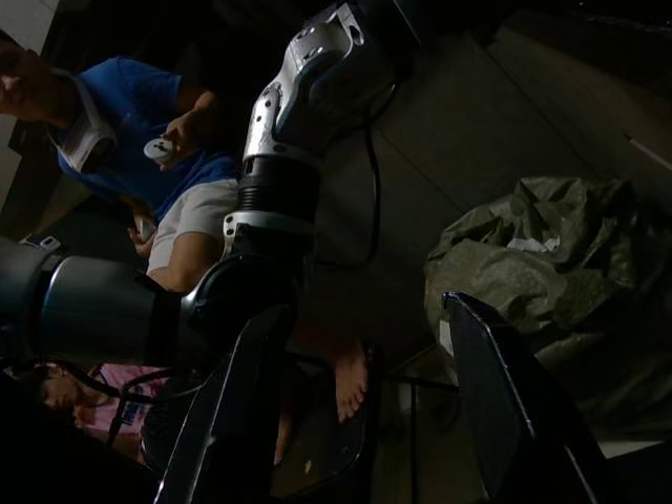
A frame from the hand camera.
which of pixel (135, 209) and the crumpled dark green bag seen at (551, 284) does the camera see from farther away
Pixel (135, 209) is further away.
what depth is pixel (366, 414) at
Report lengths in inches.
I'd say 36.6 in.
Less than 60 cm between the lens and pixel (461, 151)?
no
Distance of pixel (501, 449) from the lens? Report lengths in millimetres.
71 mm from the camera.
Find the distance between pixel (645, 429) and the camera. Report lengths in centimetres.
Its depth is about 80.0 cm.
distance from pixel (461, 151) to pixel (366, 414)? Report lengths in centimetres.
The distance is about 65.9 cm.
